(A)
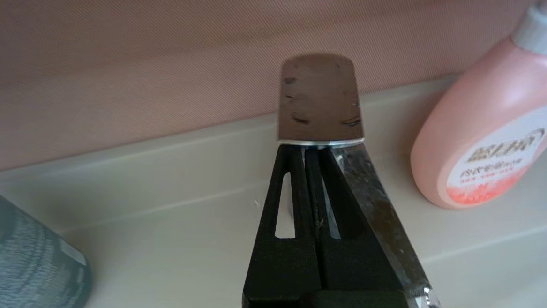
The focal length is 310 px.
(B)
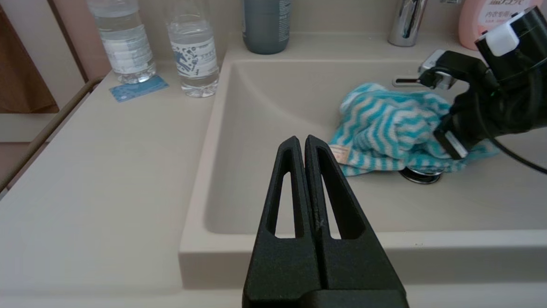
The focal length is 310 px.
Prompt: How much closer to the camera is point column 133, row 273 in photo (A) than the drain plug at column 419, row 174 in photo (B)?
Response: 17.2cm

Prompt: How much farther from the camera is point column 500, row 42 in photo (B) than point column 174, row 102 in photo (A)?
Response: 6.3cm

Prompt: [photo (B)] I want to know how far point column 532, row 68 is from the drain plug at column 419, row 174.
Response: 19.2cm

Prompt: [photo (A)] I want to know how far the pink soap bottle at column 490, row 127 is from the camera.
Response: 19.5cm

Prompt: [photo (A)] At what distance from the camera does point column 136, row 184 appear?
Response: 24.9cm

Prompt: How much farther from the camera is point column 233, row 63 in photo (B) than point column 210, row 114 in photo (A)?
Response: 23.1cm

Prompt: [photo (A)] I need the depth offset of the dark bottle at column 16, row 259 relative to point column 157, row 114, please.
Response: -4.7cm

